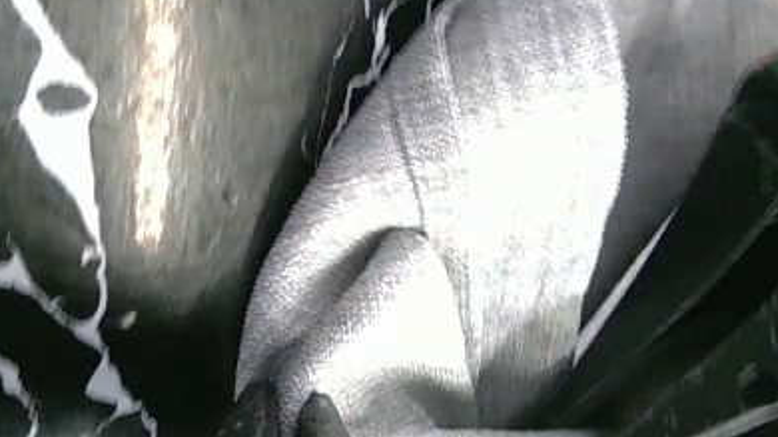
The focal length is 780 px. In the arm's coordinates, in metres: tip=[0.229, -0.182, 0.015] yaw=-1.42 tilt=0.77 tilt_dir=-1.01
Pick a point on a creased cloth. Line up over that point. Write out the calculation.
Creased cloth: at (533, 134)
Spot straight below the gripper: (266, 382)
Error right in the picture: about 0.046 m
Error up in the picture: about 0.047 m
Picture right, in the arm's axes = (cos(yaw), sin(yaw)) = (cos(-1.42), sin(-1.42)) = (0.150, -0.989)
Picture up, in the arm's axes = (-sin(yaw), cos(yaw)) = (0.989, 0.150)
Move = error right * picture right + error up * picture up = 0.046 * (0.150, -0.989) + 0.047 * (0.989, 0.150) = (0.053, -0.038) m
Target = tip + move = (0.229, -0.182) + (0.053, -0.038) = (0.282, -0.220) m
Distance to move = sqrt(0.053^2 + (-0.038)^2) = 0.065 m
Lined up before moving (within 0.02 m)? 0.065 >= 0.02, so no
